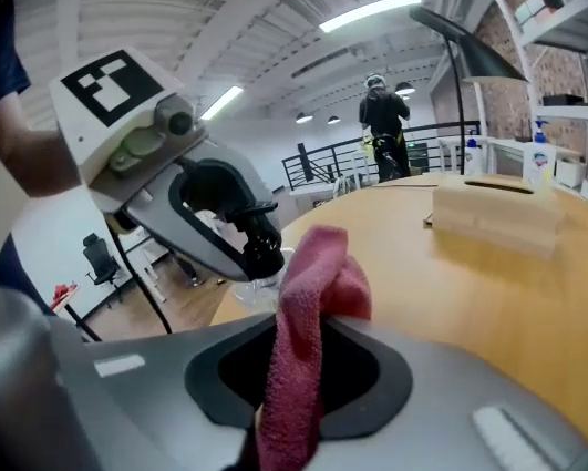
How far is the spot at pixel (172, 176) from me, looking through this camera? -> 10.3 cm
Check if the spot at pixel (372, 257) is closer to camera than the spot at pixel (340, 269). -> no
Which is nearest the camera out of the spot at pixel (418, 183) and the spot at pixel (237, 267)? -> the spot at pixel (237, 267)
What depth does the camera see the spot at pixel (380, 89) at? -> 122.7 cm
